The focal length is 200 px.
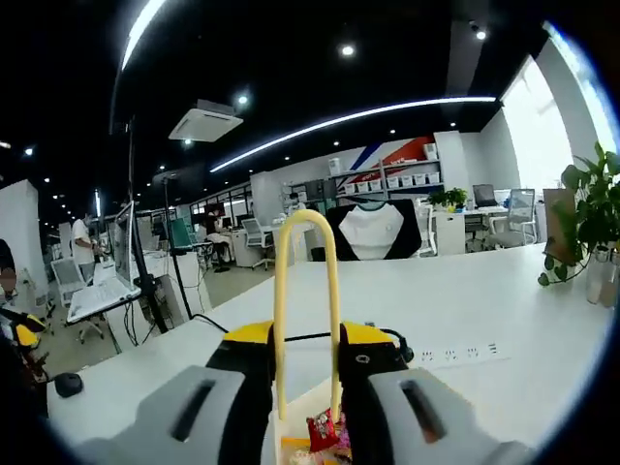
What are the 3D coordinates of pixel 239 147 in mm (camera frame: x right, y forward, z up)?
(-1567, 4293, 1941)

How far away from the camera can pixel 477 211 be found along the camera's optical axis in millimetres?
1822

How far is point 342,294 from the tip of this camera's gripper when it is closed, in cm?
46.1

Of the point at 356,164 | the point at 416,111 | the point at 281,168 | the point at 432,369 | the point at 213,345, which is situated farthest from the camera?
the point at 281,168

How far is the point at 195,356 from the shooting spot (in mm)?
316

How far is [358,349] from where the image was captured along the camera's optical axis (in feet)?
0.245

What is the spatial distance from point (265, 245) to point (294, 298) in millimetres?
3056

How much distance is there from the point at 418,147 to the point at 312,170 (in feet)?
9.449

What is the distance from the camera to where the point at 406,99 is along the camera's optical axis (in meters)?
2.746

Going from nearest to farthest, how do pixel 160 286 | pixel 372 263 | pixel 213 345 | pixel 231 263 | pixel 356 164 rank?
pixel 213 345
pixel 372 263
pixel 160 286
pixel 231 263
pixel 356 164

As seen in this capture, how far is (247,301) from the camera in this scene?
59.6 centimetres

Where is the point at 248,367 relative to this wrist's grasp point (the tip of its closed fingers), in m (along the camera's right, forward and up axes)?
(-0.033, -0.068, 0.006)

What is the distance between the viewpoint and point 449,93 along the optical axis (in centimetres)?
222.1

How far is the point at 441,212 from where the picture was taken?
7.160ft

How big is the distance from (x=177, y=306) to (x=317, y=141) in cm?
453.4

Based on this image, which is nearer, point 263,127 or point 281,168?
point 263,127

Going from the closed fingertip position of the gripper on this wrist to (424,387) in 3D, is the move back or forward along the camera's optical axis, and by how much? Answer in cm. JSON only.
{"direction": "back", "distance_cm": 8.3}

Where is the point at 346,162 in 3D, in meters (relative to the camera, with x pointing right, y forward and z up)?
(1.021, 5.051, 1.797)

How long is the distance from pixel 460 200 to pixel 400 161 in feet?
7.907

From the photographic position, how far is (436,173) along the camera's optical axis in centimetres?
367.5

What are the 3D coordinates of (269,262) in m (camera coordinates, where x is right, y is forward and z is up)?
(-0.732, 3.932, -0.606)

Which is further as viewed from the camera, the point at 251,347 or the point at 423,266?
the point at 423,266

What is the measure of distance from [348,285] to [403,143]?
15.630 ft

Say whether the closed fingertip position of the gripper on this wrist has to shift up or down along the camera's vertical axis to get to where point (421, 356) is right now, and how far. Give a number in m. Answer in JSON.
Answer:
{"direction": "down", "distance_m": 0.147}

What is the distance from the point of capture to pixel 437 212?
7.239 feet

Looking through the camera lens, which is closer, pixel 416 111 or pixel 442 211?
pixel 442 211

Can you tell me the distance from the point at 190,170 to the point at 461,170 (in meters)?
4.832
